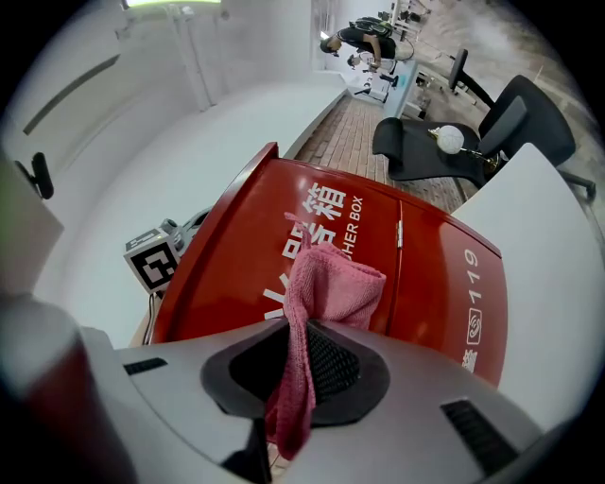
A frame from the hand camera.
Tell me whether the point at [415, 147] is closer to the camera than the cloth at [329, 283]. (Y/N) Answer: N
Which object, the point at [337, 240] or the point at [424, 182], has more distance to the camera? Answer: the point at [424, 182]
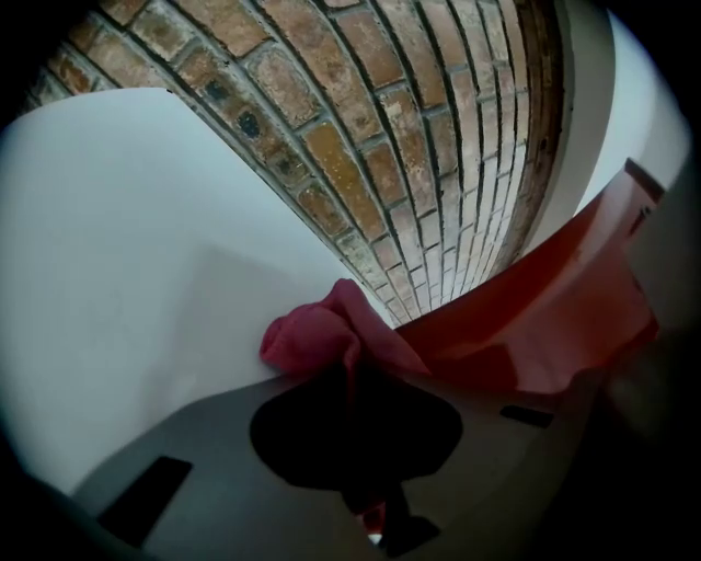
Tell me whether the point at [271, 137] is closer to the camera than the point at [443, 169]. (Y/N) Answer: Y
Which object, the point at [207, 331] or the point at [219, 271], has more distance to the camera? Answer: the point at [219, 271]
